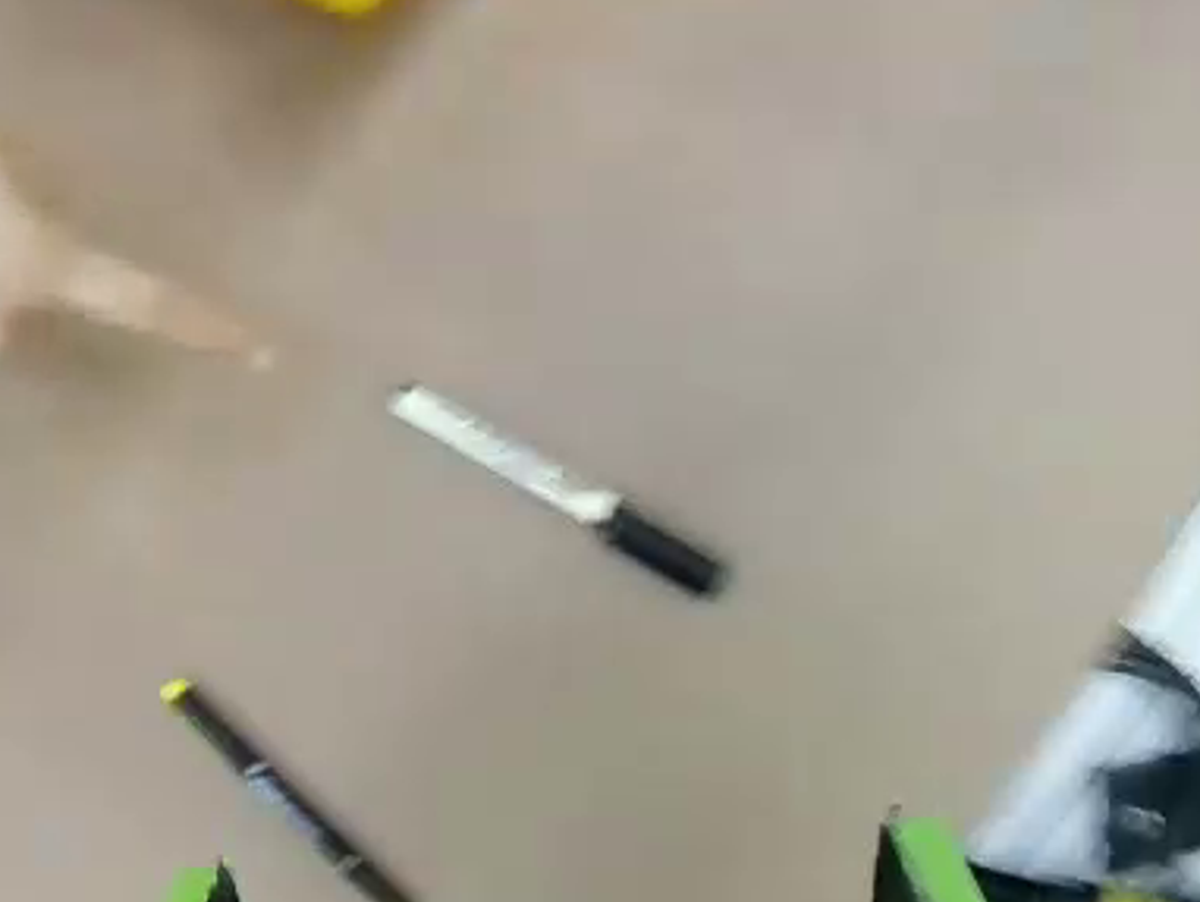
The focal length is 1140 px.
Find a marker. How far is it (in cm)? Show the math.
Position in the image: (419, 407)
Opposite edges: (399, 390), (722, 584)
Size in pixels = √((722 - 399)² + (584 - 390)²) = 377 px
Physical size ≈ 13.9 cm
Depth = focal length × physical size / size in pixels = 1140 × 13.9 / 377 = 42.0 cm
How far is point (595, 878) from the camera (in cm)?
42.5
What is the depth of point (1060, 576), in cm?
39.4
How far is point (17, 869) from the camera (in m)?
0.464
